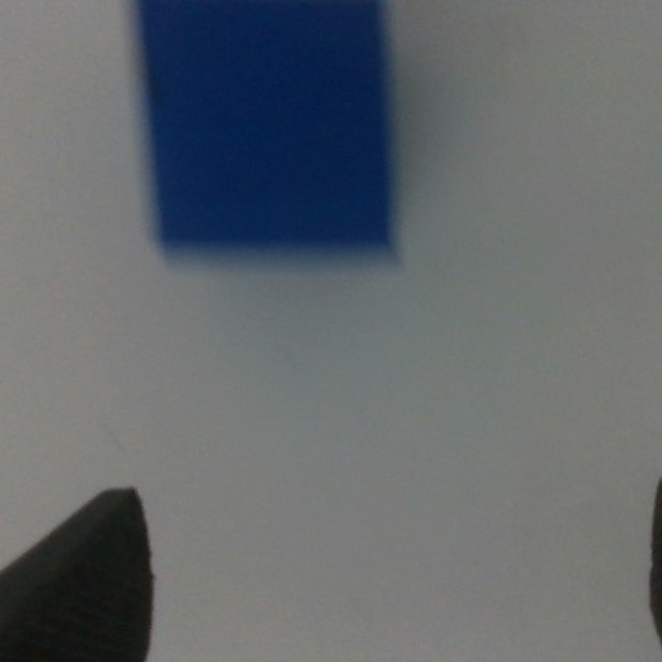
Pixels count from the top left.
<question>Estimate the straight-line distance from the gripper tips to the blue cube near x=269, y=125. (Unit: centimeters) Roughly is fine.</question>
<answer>9 cm</answer>
